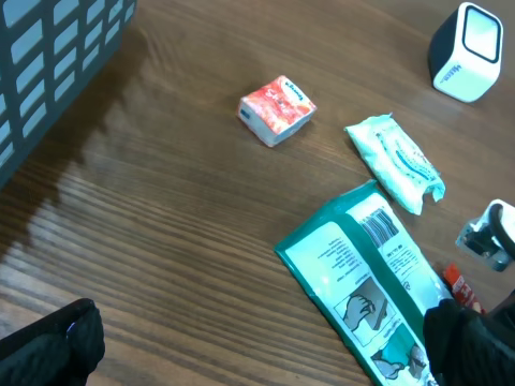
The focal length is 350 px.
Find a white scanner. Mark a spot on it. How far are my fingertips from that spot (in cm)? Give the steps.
Where the fingertips would meet: pixel (265, 317), depth ~ 9.5 cm
White scanner: pixel (467, 53), depth ~ 50.9 cm
Forward = object depth - fingertip depth = 50.9 - 9.5 = 41.4 cm
Right of the fingertips ~ 29.3 cm
Down from the fingertips ~ -24.2 cm
Distance = sqrt(forward**2 + right**2 + down**2) = sqrt(41.4**2 + 29.3**2 + (-24.2)**2) = 56.2 cm
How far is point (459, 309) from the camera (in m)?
0.085
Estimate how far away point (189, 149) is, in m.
0.326
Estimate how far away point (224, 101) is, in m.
0.371
